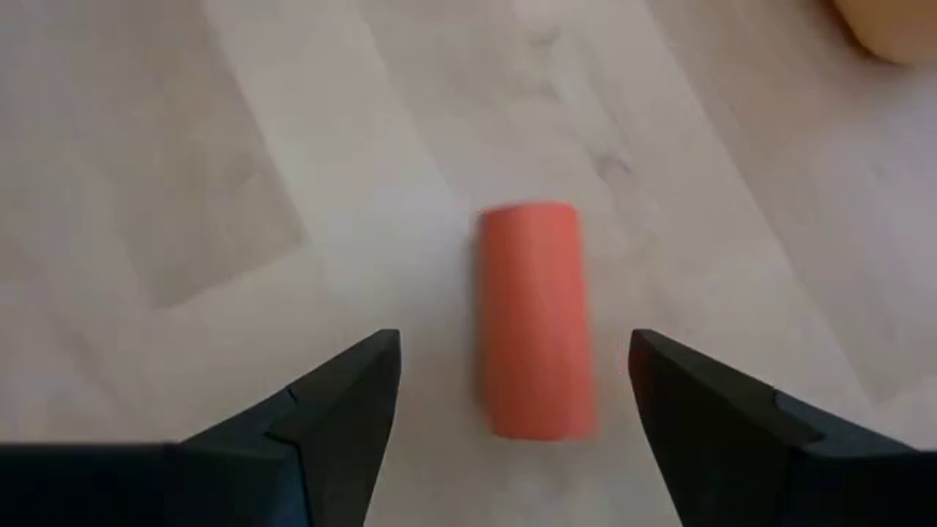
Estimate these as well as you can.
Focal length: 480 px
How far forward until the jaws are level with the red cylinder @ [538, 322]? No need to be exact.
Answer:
about 1 cm
